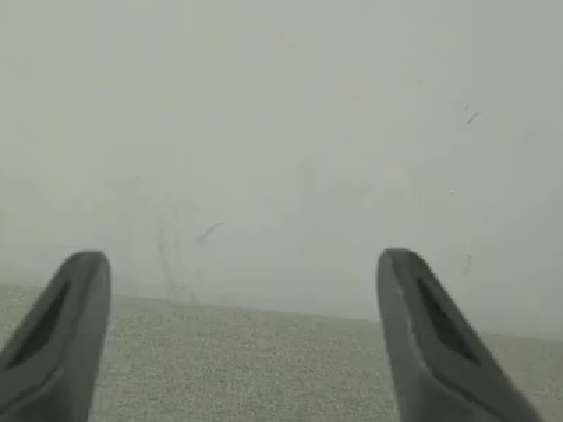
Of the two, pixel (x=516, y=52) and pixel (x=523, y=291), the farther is pixel (x=523, y=291).
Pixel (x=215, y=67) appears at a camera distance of 52.4 centimeters.
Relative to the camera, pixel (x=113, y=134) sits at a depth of 54.6 centimeters.
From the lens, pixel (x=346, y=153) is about 55.5 centimeters away.
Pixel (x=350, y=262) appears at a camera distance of 59.7 centimeters.
